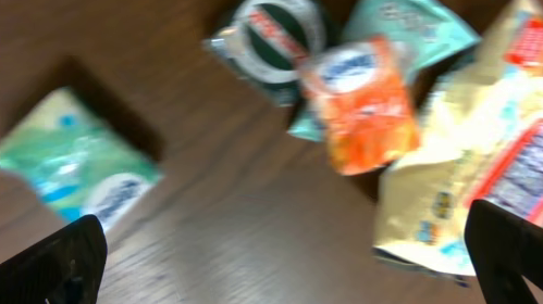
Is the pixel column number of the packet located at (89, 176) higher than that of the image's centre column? no
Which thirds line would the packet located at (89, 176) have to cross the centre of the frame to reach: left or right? right
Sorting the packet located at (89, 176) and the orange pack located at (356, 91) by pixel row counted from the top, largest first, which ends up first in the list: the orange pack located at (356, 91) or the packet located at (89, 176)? the packet
